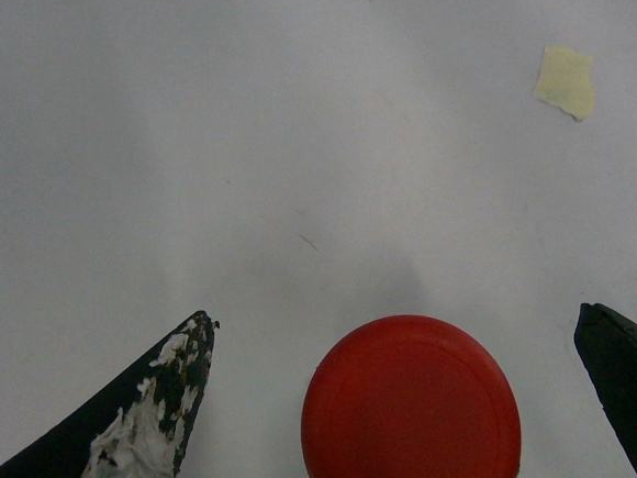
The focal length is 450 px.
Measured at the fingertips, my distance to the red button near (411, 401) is 1.1 inches.
